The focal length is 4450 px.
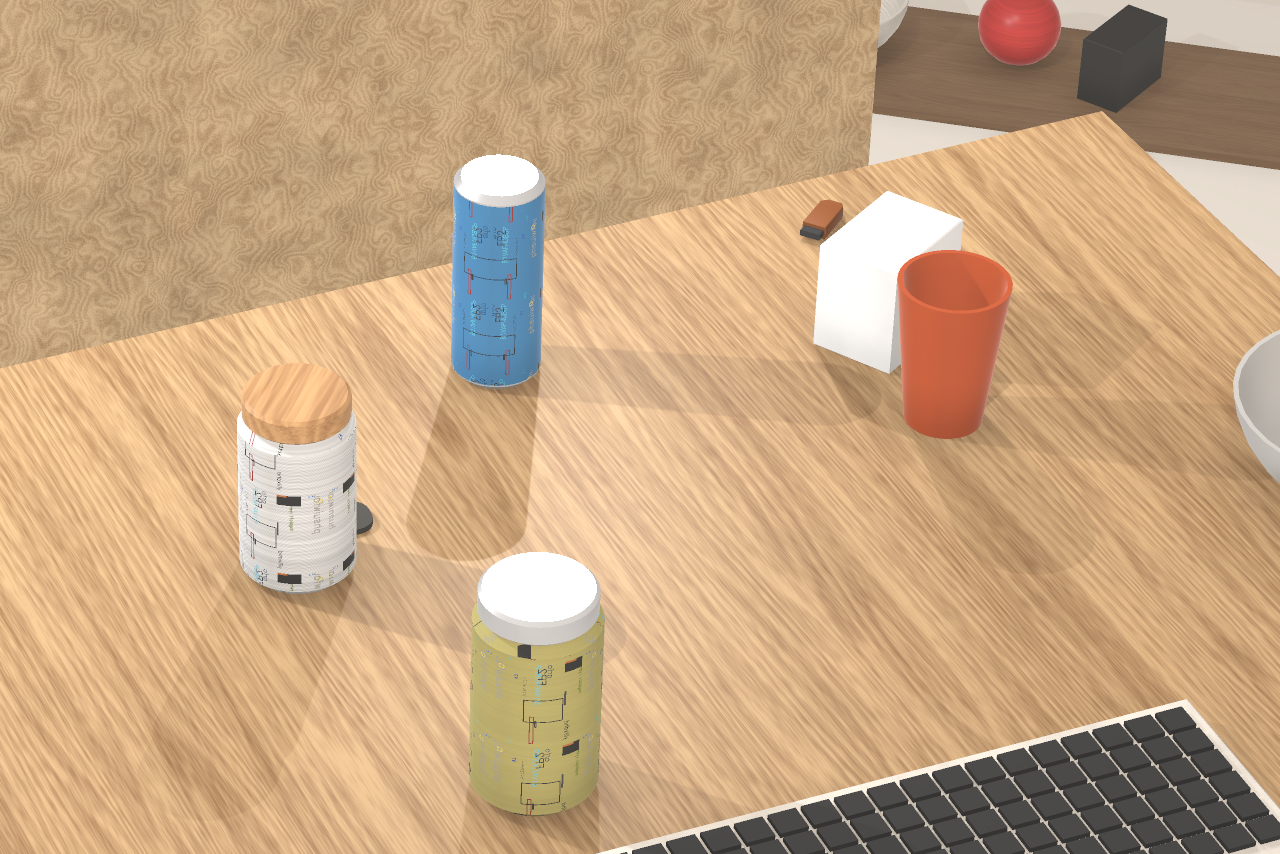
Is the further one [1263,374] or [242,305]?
[242,305]

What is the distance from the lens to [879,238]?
2633 mm

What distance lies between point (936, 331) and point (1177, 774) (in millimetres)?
340

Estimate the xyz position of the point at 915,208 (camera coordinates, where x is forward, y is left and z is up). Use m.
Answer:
(2.662, -0.165, 0.131)

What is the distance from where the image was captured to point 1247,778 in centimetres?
232.7

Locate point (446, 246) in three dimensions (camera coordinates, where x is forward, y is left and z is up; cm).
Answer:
(312.4, 13.6, 12.7)

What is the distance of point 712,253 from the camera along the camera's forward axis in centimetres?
274.5

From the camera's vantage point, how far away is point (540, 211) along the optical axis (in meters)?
2.56

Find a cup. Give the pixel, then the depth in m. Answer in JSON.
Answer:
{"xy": [949, 338], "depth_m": 2.542}

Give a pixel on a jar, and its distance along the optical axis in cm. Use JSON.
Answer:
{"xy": [297, 478], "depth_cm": 239.6}

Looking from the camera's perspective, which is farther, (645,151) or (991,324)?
(645,151)

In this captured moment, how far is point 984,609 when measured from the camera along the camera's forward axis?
2.46 metres

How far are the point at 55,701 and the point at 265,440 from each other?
0.586 feet

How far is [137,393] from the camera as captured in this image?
8.531 feet

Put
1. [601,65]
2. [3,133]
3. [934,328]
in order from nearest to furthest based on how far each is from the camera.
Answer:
1. [934,328]
2. [3,133]
3. [601,65]

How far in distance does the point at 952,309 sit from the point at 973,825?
16.44 inches

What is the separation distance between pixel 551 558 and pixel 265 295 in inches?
33.35

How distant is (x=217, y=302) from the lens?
3060 millimetres

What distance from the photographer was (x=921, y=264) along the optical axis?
2578mm
